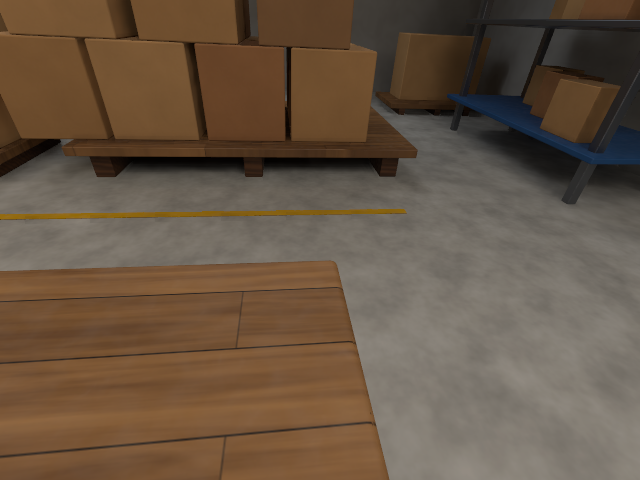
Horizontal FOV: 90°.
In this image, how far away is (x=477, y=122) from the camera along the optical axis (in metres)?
5.013

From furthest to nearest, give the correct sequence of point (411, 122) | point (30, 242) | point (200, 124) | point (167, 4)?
point (411, 122) > point (200, 124) > point (167, 4) > point (30, 242)

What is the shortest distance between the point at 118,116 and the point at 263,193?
1.298 m

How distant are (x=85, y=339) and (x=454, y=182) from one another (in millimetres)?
3098

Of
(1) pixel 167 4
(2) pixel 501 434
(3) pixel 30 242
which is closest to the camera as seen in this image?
(2) pixel 501 434

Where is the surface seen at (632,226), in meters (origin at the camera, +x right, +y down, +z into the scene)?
(2.414, -0.104, 2.482)

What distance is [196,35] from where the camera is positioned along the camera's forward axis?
2.335 m

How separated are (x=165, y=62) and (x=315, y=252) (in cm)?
184.0

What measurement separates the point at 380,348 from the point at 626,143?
3.011 m

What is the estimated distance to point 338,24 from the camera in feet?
7.851

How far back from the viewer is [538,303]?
5.670 ft

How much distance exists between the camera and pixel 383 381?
1309 mm

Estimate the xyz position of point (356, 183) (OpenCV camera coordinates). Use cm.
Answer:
(33.0, -51.1, 290.5)

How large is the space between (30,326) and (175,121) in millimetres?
2533

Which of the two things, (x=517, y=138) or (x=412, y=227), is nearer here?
(x=412, y=227)

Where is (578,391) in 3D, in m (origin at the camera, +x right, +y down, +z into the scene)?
(1.056, 0.619, 1.313)

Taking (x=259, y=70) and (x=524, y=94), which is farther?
(x=524, y=94)

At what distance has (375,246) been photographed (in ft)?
6.885

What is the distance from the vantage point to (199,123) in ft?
9.030

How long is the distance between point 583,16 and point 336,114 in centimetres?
210.4

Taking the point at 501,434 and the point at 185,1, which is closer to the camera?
the point at 501,434

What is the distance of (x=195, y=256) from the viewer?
1.925 metres

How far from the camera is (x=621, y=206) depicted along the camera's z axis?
108.88 inches
